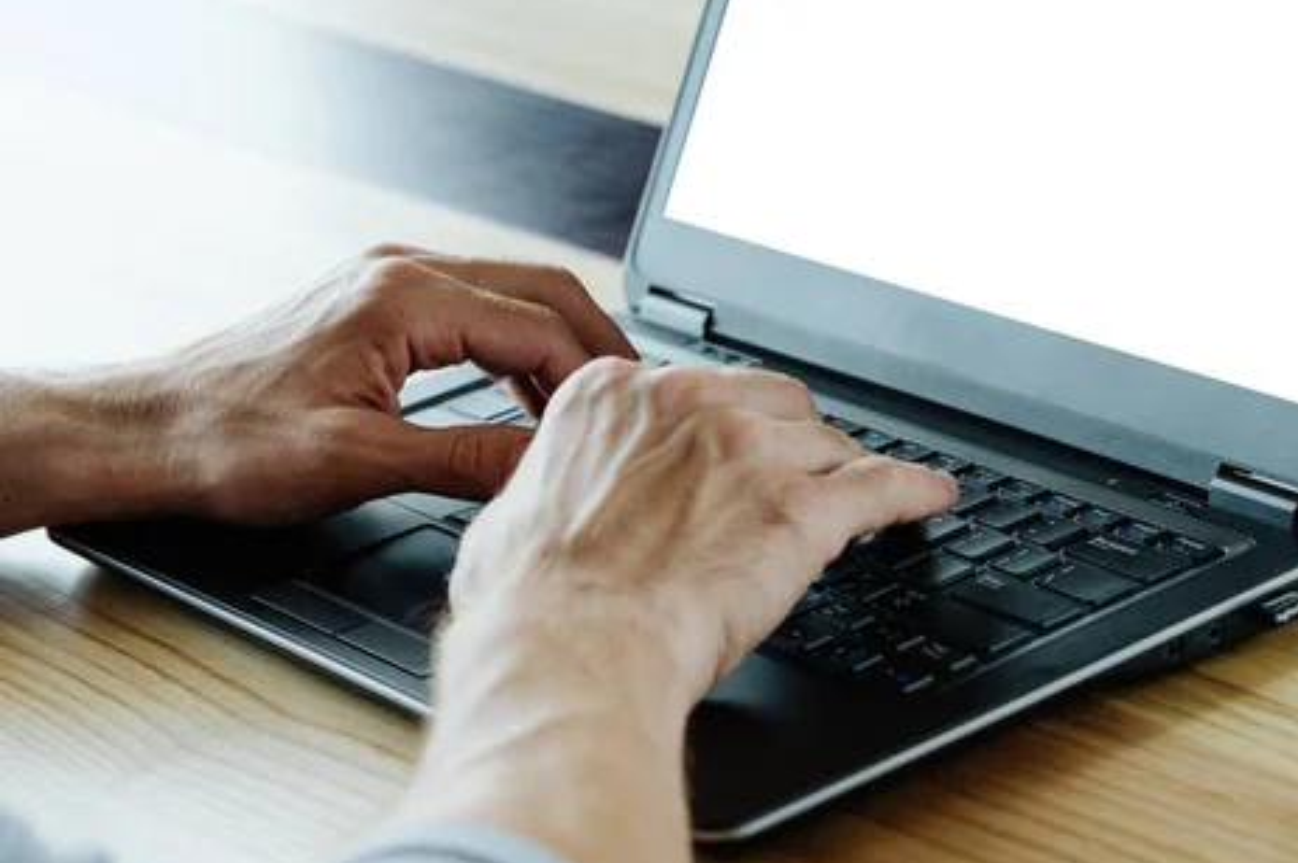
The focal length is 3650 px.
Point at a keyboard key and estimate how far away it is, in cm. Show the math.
Location: (1016, 601)
Edges: (957, 587), (1077, 615)
Apparent size = √((1077 − 957)² + (615 − 587)²) = 123 px
True size ≈ 2.9 cm
Distance from the camera = focal length × true size ÷ apparent size = 3650 × 2.9 ÷ 123 = 86.1 cm
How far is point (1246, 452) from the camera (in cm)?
90.5
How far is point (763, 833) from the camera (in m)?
0.773
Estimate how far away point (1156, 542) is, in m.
0.889
